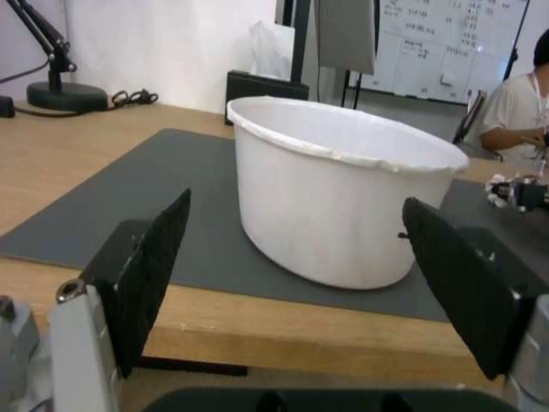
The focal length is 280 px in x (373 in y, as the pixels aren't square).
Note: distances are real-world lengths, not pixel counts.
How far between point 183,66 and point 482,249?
791mm

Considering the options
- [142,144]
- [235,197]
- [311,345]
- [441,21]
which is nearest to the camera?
[311,345]

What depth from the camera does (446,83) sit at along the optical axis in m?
2.770

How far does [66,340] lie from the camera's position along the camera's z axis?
0.208ft

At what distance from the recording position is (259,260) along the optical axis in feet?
0.859

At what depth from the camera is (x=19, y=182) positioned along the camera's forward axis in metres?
0.314

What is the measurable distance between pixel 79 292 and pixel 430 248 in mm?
119

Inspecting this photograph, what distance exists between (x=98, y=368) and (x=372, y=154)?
0.340 meters

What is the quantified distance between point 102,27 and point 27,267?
2.231ft

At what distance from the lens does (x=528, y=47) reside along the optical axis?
2688 mm

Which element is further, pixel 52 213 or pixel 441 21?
pixel 441 21

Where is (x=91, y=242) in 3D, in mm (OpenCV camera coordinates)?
(-164, 25, 247)

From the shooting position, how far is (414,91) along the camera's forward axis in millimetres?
2772

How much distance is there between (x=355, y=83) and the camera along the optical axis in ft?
8.470

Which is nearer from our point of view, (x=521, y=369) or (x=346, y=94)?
(x=521, y=369)

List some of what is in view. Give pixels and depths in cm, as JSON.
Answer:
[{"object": "white bowl", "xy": [337, 188], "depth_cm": 20.1}]

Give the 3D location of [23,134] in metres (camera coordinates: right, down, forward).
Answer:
(-0.396, -0.084, 0.433)

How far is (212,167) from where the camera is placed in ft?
1.424
